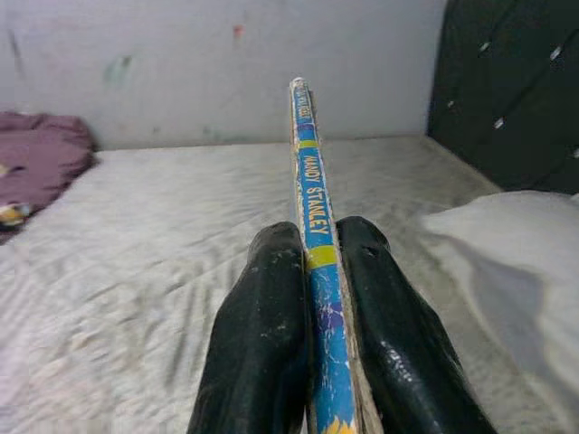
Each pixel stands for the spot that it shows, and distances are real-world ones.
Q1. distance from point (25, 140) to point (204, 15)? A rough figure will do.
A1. Approximately 0.71 meters.

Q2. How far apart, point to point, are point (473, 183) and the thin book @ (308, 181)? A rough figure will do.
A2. Approximately 1.04 meters.

